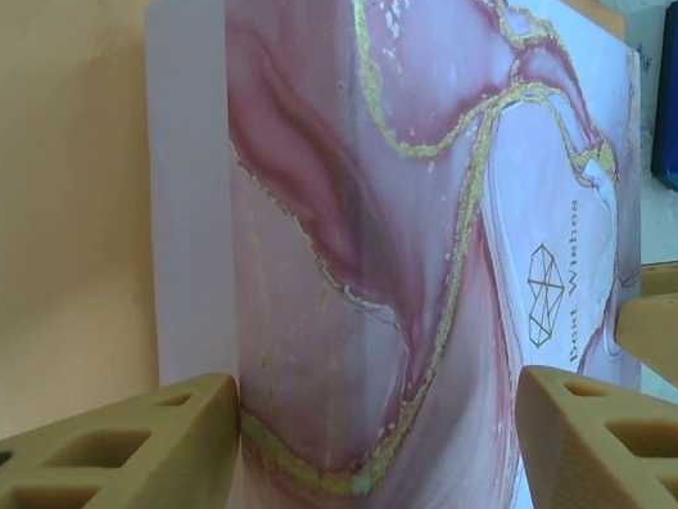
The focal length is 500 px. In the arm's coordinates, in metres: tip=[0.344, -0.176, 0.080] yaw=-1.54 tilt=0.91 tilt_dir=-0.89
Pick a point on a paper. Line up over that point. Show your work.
Paper: pixel (54, 95)
Going straight down, the gripper lands at: (380, 397)
Offset right in the picture ≈ -0.040 m
Offset up in the picture ≈ 0.061 m
Picture right, in the arm's axes = (cos(yaw), sin(yaw)) = (cos(-1.54), sin(-1.54)) = (0.031, -1.000)
Picture up, in the arm's axes = (-sin(yaw), cos(yaw)) = (1.000, 0.031)
Move = offset right × picture right + offset up × picture up = -0.040 × (0.031, -1.000) + 0.061 × (1.000, 0.031) = (0.060, 0.042) m
New position = tip + move = (0.344, -0.176) + (0.060, 0.042) = (0.404, -0.134) m
Length of the move = √(0.060² + 0.042²) = 0.073 m
Lined up before the move (within 0.02 m)? 0.073 ≥ 0.02, so no
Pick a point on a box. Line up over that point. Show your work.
Box: pixel (407, 211)
Going straight down, the gripper lands at: (380, 397)
Offset right in the picture ≈ -0.008 m (measured parallel to the ground, though from here the point appears right of the landing spot)
Offset up in the picture ≈ 0.033 m
Picture right, in the arm's axes = (cos(yaw), sin(yaw)) = (cos(-1.54), sin(-1.54)) = (0.031, -1.000)
Picture up, in the arm's axes = (-sin(yaw), cos(yaw)) = (1.000, 0.031)
Move = offset right × picture right + offset up × picture up = -0.008 × (0.031, -1.000) + 0.033 × (1.000, 0.031) = (0.033, 0.009) m
New position = tip + move = (0.344, -0.176) + (0.033, 0.009) = (0.377, -0.167) m
Length of the move = √(0.033² + 0.009²) = 0.034 m
Lined up before the move (within 0.02 m)? 0.034 ≥ 0.02, so no
